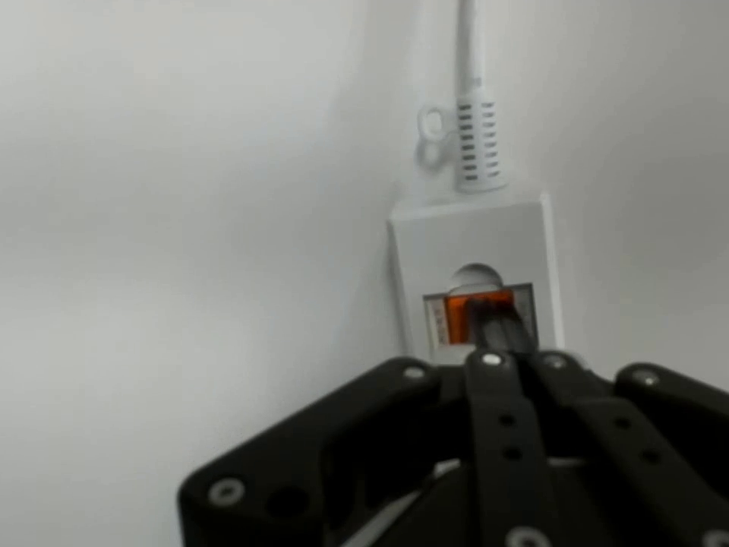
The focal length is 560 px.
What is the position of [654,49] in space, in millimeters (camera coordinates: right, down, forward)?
(92, -71, 172)

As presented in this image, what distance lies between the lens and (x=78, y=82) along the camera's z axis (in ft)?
0.695

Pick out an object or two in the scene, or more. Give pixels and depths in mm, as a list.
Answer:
- orange switch [458,324]: 169 mm

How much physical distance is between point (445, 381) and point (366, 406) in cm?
2.6

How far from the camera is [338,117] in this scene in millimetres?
197

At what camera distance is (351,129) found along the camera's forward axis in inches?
7.77

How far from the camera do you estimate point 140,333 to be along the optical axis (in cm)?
23.7

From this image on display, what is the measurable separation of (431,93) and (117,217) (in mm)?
131

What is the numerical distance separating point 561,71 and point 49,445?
26.7 cm

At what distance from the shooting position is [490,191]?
0.555 ft

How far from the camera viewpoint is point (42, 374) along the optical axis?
0.828 ft

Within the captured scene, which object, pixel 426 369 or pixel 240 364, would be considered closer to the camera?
pixel 426 369

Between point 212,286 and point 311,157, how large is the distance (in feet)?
0.218

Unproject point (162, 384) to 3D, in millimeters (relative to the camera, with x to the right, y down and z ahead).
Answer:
(-86, 48, 242)

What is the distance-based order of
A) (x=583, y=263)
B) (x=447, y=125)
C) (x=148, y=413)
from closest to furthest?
(x=447, y=125), (x=583, y=263), (x=148, y=413)

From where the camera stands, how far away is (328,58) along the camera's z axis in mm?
192

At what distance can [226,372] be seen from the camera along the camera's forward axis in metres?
0.235

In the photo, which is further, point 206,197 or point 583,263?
point 206,197
